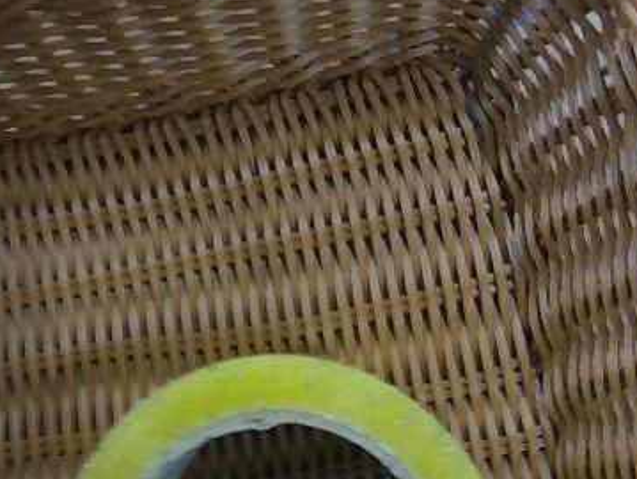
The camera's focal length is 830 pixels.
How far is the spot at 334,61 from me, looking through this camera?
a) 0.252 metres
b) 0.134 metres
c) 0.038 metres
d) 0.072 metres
a
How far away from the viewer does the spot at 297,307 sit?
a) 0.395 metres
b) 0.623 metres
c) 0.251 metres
c
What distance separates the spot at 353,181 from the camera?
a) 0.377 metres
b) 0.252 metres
b
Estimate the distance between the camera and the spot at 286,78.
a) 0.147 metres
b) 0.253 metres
b
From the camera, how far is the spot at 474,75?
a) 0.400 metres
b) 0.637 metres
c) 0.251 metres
c
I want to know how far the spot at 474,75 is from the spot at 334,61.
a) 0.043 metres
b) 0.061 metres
a
